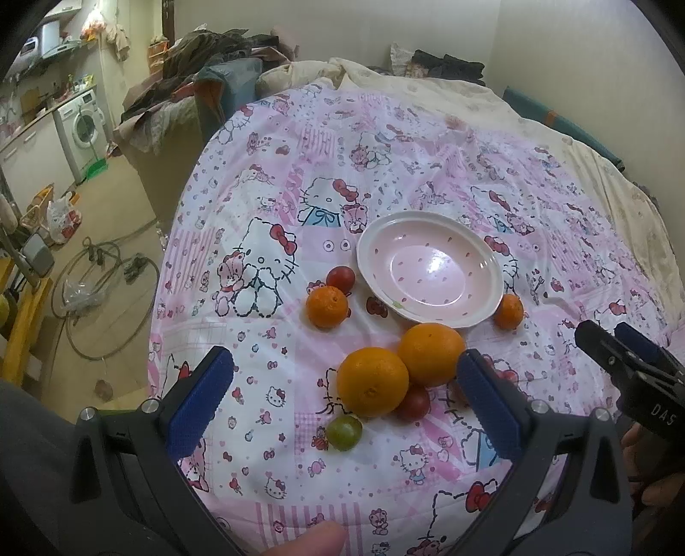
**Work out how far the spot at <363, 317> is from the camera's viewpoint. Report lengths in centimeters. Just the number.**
28.4

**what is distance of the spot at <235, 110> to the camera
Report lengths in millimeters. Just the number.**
427

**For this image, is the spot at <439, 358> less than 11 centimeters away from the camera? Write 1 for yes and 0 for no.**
0

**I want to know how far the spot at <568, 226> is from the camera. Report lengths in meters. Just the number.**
0.431

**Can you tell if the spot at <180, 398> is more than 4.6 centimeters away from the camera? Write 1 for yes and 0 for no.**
1

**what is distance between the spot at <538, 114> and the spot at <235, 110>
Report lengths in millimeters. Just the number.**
1442

